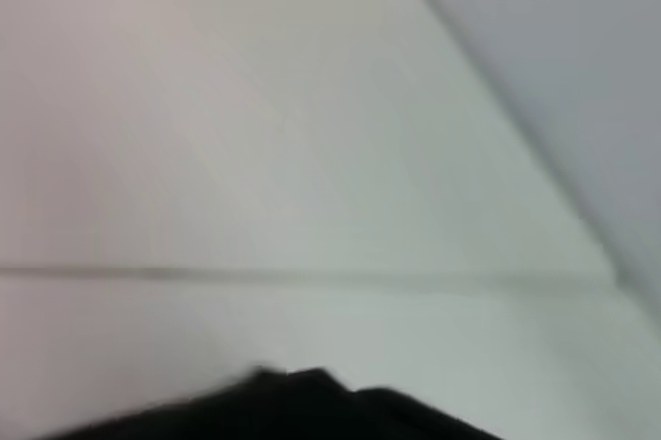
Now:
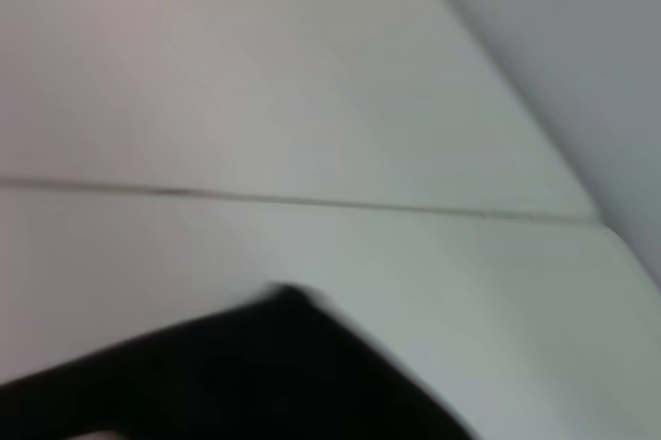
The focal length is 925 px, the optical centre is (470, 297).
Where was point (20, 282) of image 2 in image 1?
out of view
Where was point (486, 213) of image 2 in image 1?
[497, 277]
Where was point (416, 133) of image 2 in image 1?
[423, 193]
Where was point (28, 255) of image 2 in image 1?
out of view
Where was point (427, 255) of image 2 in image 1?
[432, 325]
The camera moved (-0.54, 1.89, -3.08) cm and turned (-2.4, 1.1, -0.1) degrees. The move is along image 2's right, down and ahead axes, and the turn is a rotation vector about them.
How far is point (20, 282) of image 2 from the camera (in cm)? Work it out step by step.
Same point in image 1: out of view, so can't triangulate
Estimated depth ≈ 32.4 cm
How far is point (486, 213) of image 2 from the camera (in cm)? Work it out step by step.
Same point in image 1: (497, 277)
Lens distortion: small
With the camera's turn undone = (497, 277) rotated by (2.4, -1.1, 0.1) degrees = (479, 238)
Parallax in y = 238 - 213 = 25 px
Pixels from centre = 238 - 297 = -59 px
Depth = (focal length × move down - pixels from centre × move ahead) / parallax = (925 × 1.89 - (-59) × (-3.08)) / 25 = (1748.25 - 181.72) / 25 = 1566.53 / 25 = 62.7 cm
